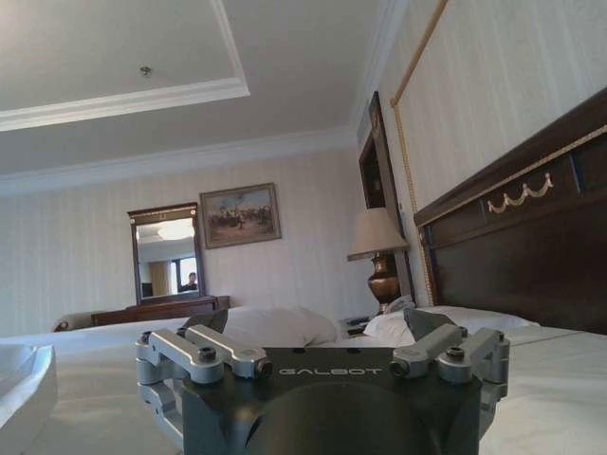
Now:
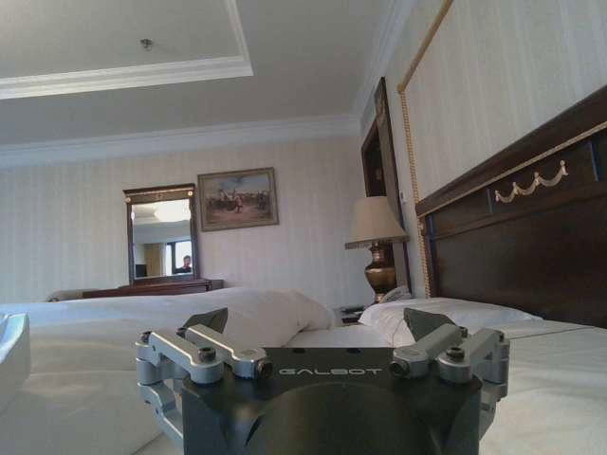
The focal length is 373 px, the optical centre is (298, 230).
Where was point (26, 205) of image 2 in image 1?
[33, 230]
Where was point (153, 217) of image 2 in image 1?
[157, 236]
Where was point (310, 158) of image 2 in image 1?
[309, 172]
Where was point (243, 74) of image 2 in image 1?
[240, 94]
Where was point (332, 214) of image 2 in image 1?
[333, 226]
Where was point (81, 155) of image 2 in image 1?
[85, 180]
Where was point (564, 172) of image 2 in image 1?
[550, 184]
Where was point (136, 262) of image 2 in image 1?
[142, 281]
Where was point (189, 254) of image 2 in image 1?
[194, 271]
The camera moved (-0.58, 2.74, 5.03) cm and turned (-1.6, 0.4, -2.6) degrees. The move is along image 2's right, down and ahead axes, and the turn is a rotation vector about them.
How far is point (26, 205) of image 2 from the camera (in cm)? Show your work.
Same point in image 1: (33, 230)
Lens distortion: small
Corrected for the turn = (33, 230) rotated by (1.6, -0.4, 2.6) degrees = (29, 207)
Parallax in x = 29 - 26 = 3 px, too small to triangulate
Depth by eye ≈ 382.3 cm
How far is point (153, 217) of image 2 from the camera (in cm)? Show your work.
Same point in image 1: (157, 236)
Lens distortion: small
Corrected for the turn = (157, 236) rotated by (1.6, -0.4, 2.6) degrees = (154, 219)
Parallax in y = 219 - 217 = 2 px, too small to triangulate
Depth by eye ≈ 377.9 cm
